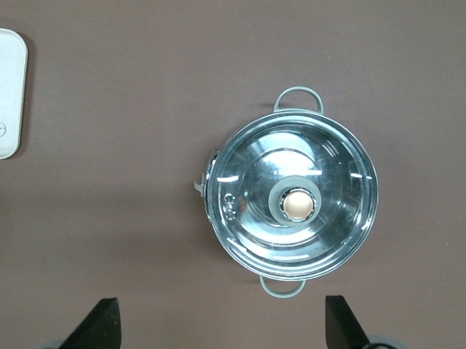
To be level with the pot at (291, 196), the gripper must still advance 317 millimetres.
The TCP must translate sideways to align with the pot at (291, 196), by 76 millimetres to the right.
